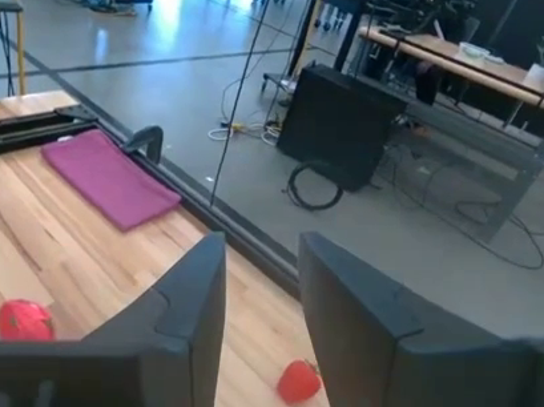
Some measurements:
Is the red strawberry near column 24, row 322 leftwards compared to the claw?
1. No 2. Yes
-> 2
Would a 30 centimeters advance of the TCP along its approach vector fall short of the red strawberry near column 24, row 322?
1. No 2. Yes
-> 1
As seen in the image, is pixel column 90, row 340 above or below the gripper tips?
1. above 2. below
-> 2
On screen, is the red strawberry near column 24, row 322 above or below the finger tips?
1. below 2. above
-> 1
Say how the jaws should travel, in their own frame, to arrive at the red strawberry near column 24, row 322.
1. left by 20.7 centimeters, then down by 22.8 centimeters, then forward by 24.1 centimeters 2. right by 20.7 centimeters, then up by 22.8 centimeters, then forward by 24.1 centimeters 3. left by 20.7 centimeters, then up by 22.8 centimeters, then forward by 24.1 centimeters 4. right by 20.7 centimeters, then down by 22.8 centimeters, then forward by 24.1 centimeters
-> 1
